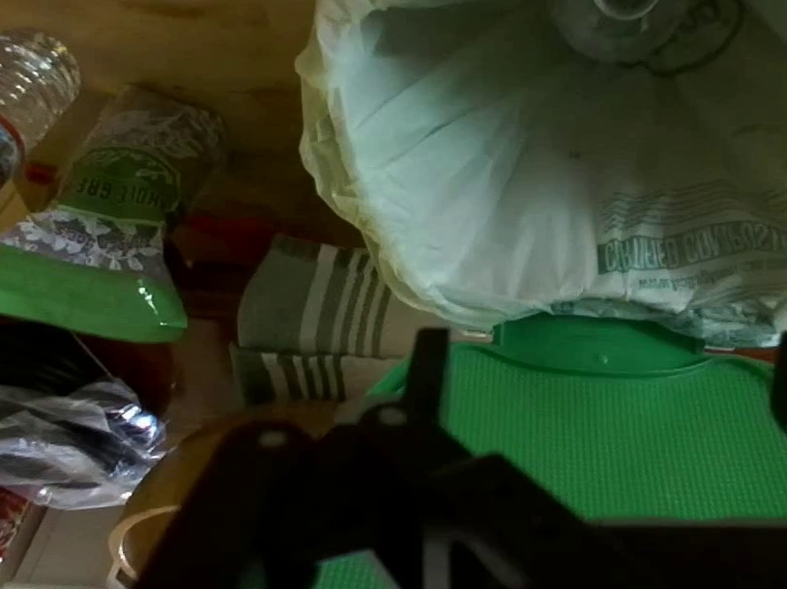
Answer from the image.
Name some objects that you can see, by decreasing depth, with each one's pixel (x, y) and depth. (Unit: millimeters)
green striped cloth: [316, 321], 504 mm
brown wooden bowl: [148, 513], 446 mm

